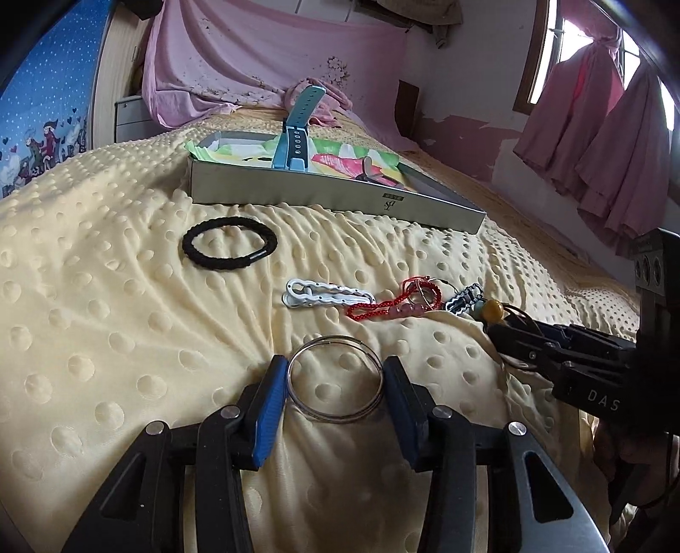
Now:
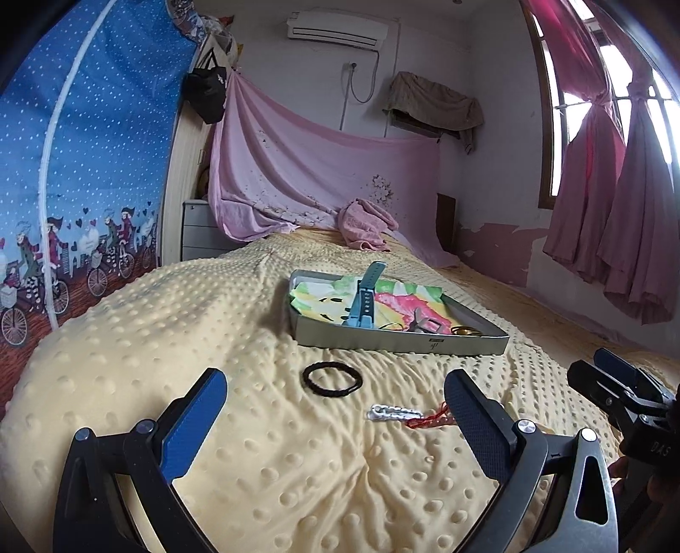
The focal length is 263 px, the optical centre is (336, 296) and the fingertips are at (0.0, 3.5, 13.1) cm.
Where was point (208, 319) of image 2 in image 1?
[80, 193]
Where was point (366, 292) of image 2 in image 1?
[296, 131]
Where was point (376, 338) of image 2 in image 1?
[307, 188]
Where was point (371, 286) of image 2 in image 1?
[302, 124]
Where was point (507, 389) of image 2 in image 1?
[487, 276]
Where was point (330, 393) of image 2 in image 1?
[220, 264]
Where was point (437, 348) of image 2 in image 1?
[393, 209]
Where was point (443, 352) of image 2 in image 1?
[401, 217]
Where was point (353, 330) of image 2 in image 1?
[273, 174]
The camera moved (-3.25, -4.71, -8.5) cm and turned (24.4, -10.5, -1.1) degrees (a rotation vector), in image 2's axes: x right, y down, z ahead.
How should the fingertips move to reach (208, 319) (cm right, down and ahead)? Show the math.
In image 1: (80, 193)
Lens distortion: too large to triangulate
Depth ≈ 25.1 cm
Right of the camera ≈ -13.3 cm
Down from the camera ≈ 2.4 cm
From the fingertips = (right, down, depth) - fingertips = (-13.3, 2.4, 25.1) - (0.0, 3.5, 13.1) = (-13.3, -1.1, 12.0) cm
Would the fingertips close on that exact spot? no
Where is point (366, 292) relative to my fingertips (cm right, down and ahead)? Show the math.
In image 1: (296, 131)
Lens distortion: too large to triangulate
Depth ≈ 33.5 cm
Right of the camera ≈ 4.0 cm
Down from the camera ≈ -0.5 cm
From the fingertips = (right, down, depth) - fingertips = (4.0, -0.5, 33.5) - (0.0, 3.5, 13.1) = (4.0, -4.0, 20.4) cm
Would the fingertips close on that exact spot? no
